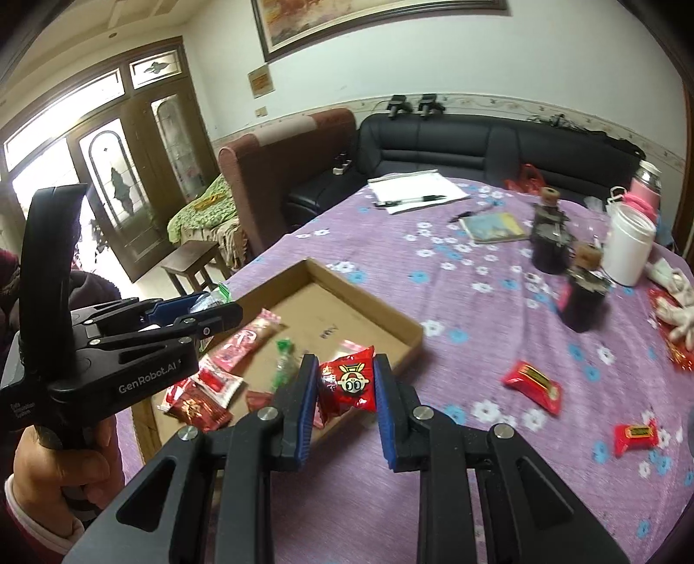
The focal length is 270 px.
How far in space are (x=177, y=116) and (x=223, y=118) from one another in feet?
1.961

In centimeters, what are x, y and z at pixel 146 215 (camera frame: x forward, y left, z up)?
(229.9, 223.4, 85.6)

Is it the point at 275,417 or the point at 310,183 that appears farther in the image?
the point at 310,183

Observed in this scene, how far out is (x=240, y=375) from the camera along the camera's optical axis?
0.902ft

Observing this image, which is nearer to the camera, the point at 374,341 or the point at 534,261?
the point at 374,341

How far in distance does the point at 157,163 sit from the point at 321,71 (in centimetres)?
204.4

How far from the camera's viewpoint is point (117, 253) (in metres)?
2.104

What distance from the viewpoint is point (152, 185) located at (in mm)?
2230

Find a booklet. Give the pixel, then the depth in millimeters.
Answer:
[495,228], 398 millimeters

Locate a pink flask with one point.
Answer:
(646, 185)

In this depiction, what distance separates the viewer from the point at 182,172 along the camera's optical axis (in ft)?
8.240

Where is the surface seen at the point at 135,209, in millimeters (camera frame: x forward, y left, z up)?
(2156, 2308, 904)

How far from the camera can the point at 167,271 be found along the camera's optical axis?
129.7 cm

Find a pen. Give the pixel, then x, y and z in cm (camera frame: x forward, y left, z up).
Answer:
(434, 198), at (51.7, -18.9, 19.7)

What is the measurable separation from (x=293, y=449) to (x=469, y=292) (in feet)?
0.988

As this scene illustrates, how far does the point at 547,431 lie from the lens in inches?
6.45

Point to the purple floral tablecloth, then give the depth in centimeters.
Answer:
[477, 304], 29.2 centimeters

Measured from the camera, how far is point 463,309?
0.291 metres

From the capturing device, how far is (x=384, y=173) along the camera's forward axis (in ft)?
4.698

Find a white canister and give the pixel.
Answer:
(627,245)

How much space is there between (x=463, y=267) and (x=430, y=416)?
0.319 metres

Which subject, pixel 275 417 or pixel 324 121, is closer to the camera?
pixel 275 417
